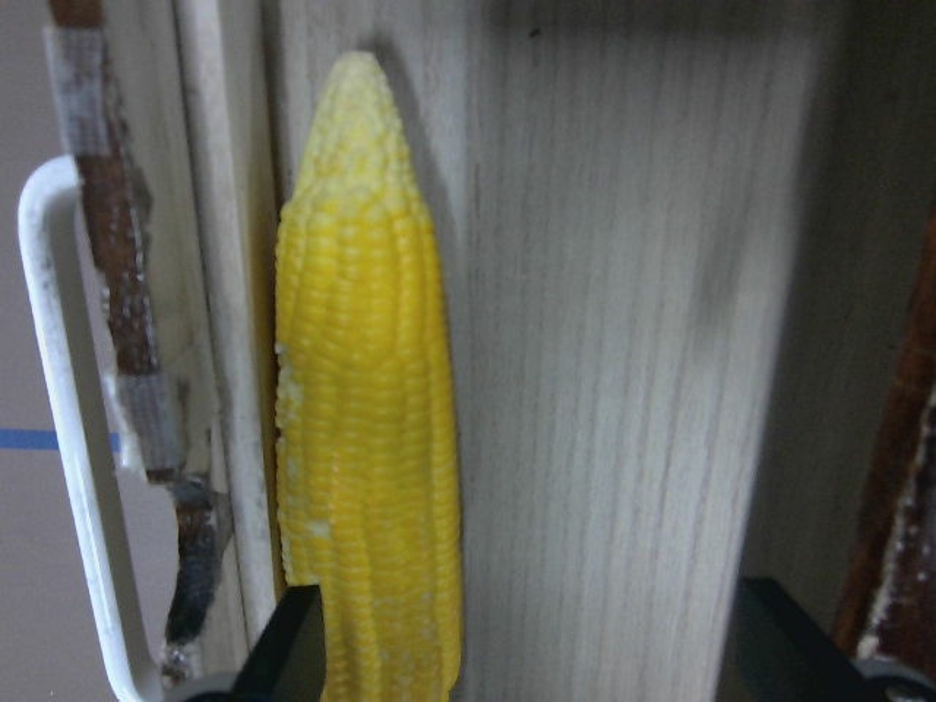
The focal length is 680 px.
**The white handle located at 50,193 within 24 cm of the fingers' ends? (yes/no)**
yes

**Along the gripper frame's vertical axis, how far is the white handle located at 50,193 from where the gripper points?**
up by 9.4 cm

